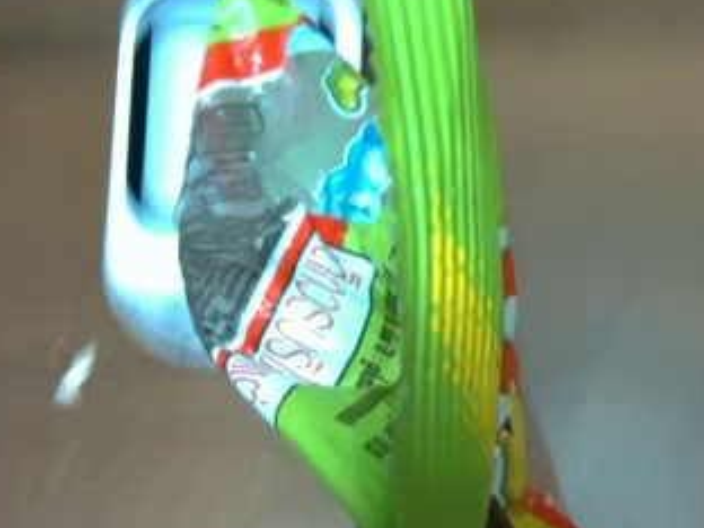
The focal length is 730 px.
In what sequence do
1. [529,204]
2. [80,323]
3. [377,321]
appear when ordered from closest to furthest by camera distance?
[377,321], [529,204], [80,323]

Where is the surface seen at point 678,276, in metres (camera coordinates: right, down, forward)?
(0.126, 0.005, 0.270)

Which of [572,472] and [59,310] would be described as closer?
[572,472]

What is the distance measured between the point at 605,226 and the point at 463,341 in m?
0.22

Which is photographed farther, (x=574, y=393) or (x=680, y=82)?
(x=680, y=82)

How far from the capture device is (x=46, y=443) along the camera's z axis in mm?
306

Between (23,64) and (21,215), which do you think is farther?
(23,64)

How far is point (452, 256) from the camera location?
0.270 feet

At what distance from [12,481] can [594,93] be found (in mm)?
289

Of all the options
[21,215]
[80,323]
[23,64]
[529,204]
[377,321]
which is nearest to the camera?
[377,321]

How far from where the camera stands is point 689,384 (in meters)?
0.25

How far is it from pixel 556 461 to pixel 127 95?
198 mm

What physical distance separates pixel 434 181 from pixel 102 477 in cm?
25.3

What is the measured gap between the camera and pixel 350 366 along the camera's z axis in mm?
98

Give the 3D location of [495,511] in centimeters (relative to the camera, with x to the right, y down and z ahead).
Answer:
(1.7, 2.8, 8.2)

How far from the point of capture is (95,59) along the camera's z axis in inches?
15.46

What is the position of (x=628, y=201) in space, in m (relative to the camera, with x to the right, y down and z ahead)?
(0.113, -0.025, 0.288)

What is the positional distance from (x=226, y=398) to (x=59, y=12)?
21.7 cm

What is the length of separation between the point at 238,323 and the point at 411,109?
4.2 cm

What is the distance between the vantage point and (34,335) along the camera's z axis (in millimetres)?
330

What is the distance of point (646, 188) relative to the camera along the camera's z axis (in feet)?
0.95

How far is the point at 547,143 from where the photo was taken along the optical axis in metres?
0.31

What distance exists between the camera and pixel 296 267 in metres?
0.10
